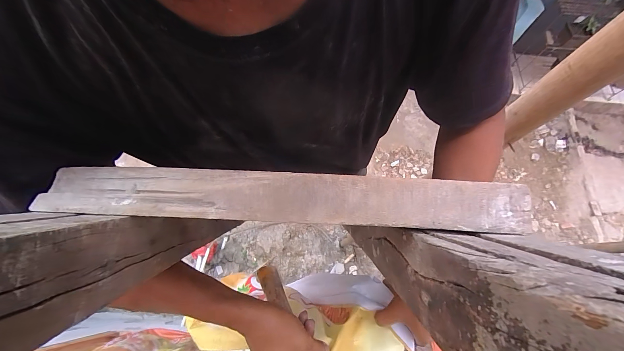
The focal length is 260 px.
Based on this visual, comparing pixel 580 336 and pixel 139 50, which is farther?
pixel 139 50

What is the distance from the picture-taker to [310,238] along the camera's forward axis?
90.58 inches

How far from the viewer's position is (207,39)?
0.554ft

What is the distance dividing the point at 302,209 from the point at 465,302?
118mm

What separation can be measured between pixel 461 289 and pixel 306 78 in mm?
172

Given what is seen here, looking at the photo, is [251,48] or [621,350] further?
[251,48]

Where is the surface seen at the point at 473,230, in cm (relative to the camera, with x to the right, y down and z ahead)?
(12.6, 4.3, 20.5)

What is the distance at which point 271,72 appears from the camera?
0.190 m

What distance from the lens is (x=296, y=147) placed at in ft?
0.926

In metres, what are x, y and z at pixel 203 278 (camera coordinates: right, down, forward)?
(-0.139, 0.132, 0.337)

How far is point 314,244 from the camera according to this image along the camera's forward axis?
7.463ft

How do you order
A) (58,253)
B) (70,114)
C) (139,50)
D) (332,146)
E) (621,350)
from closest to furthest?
(621,350) → (58,253) → (139,50) → (70,114) → (332,146)

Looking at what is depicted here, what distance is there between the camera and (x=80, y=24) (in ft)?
0.525

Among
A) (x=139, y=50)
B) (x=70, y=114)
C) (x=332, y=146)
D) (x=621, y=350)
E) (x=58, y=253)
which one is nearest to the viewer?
(x=621, y=350)

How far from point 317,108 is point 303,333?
26.5 centimetres

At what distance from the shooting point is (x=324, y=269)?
216.8 cm

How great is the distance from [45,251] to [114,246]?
53 mm

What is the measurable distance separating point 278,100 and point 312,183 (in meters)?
0.072

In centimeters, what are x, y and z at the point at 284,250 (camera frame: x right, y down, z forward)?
(-23.1, 62.4, 219.7)

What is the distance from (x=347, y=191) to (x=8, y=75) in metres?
0.231

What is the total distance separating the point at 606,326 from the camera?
7.4 centimetres

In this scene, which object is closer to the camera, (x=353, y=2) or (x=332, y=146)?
(x=353, y=2)

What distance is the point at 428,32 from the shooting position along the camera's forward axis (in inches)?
8.61
